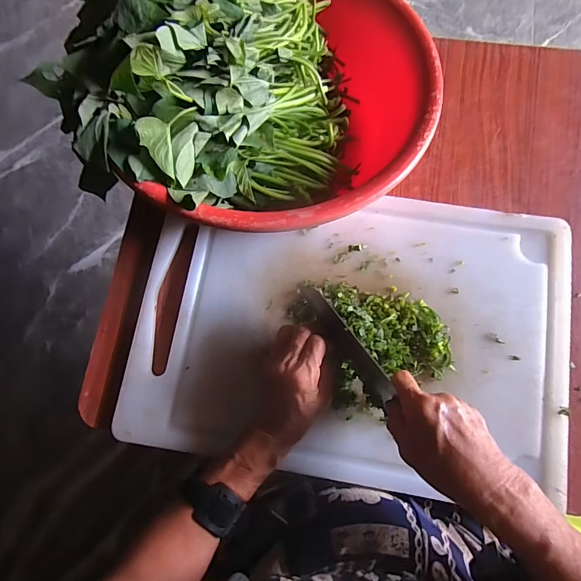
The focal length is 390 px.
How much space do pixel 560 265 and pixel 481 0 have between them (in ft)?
3.472

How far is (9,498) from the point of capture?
77.5 cm

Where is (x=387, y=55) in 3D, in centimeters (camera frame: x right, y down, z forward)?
(10.8, -26.3, 44.6)

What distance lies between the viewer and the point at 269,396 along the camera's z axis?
40.7 cm

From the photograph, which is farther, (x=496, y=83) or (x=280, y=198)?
(x=496, y=83)

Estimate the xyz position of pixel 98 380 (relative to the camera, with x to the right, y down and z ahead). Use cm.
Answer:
(-21.5, 10.1, 42.1)

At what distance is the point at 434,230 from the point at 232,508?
0.372 metres

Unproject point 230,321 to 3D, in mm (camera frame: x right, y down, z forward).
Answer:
(-70, 36, 443)

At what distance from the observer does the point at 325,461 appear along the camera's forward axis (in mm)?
408

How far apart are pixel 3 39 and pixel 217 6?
1.070m

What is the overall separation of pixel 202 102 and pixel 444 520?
0.491 metres

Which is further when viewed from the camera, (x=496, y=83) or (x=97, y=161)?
(x=496, y=83)

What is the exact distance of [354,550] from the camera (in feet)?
1.070

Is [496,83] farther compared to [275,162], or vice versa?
[496,83]

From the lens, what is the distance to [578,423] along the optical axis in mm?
434

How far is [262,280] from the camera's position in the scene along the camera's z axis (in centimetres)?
45.7

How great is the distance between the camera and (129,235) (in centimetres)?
46.8

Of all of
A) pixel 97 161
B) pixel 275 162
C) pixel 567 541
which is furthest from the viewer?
pixel 275 162

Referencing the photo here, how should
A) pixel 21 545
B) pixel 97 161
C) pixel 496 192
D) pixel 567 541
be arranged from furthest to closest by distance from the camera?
pixel 21 545 > pixel 496 192 > pixel 97 161 > pixel 567 541

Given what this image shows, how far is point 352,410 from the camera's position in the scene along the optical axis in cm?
41.8

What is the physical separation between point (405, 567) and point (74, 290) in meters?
0.843

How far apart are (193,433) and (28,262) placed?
28.90 inches

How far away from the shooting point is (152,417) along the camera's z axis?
0.411m
